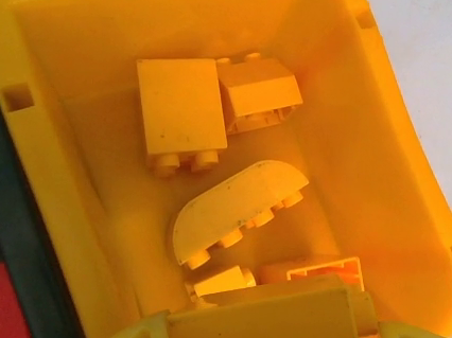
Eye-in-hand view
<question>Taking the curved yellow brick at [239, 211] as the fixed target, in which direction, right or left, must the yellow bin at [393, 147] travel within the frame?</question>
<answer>left</answer>
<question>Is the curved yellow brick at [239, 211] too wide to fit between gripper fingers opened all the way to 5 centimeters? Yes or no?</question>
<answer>no</answer>
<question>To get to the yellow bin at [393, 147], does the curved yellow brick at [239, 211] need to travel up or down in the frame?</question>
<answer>up</answer>
